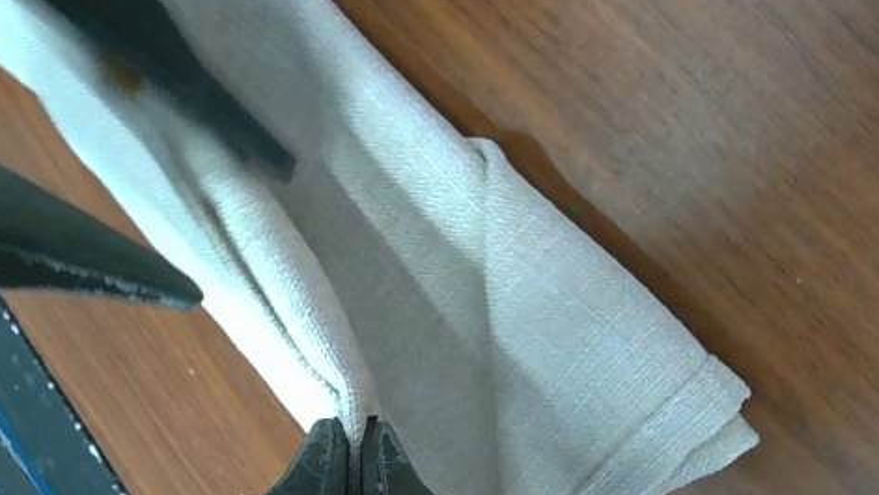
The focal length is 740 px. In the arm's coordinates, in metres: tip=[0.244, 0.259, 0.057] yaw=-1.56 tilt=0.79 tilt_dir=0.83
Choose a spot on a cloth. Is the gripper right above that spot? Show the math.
Cloth: at (405, 284)
Where the gripper would land: (445, 381)
Gap right in the picture ~ -0.014 m
Gap up in the picture ~ 0.021 m
Picture right, in the arm's axes = (cos(yaw), sin(yaw)) = (cos(-1.56), sin(-1.56)) = (0.011, -1.000)
Picture up, in the arm's axes = (-sin(yaw), cos(yaw)) = (1.000, 0.011)
Move = gap right * picture right + gap up * picture up = -0.014 * (0.011, -1.000) + 0.021 * (1.000, 0.011) = (0.021, 0.014) m
Target = tip + move = (0.244, 0.259) + (0.021, 0.014) = (0.265, 0.273) m
Distance to move = sqrt(0.021**2 + 0.014**2) = 0.025 m
Lined up (within 0.02 m)? 0.025 >= 0.02, so no
